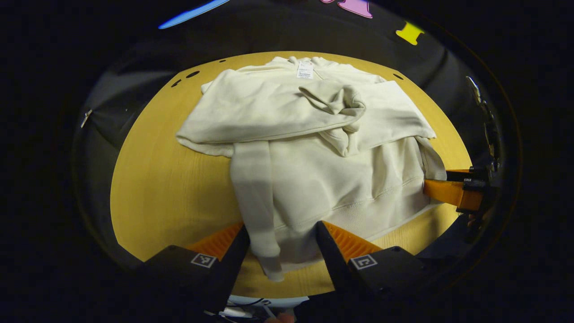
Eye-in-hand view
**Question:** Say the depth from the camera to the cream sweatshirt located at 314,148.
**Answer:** 17.6 centimetres or so.

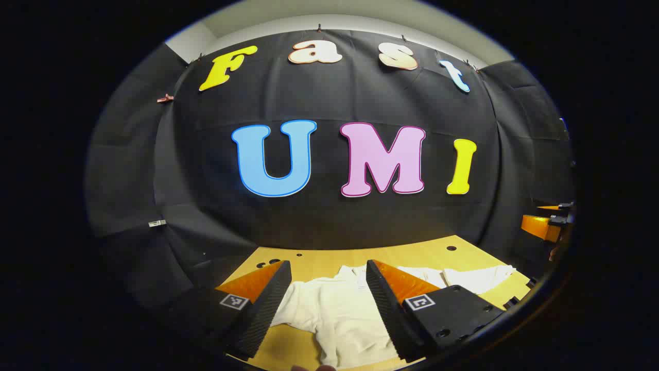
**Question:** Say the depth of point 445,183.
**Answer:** 61.1 centimetres or so.

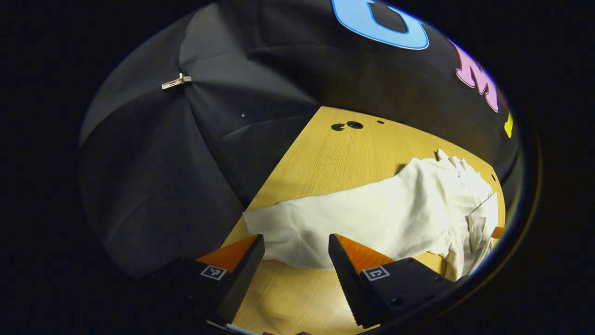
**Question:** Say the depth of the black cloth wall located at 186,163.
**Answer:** 39.9 centimetres or so.

